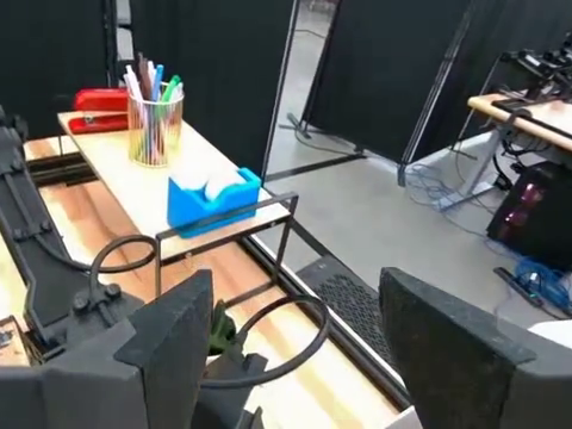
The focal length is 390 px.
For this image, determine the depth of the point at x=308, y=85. 3620mm from the camera.
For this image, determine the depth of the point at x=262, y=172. 2333mm from the camera.
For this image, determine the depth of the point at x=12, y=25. 1175mm from the camera.
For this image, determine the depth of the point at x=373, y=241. 2210mm from the camera.
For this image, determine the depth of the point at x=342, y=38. 2722mm from the camera.
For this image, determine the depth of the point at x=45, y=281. 318mm from the camera.
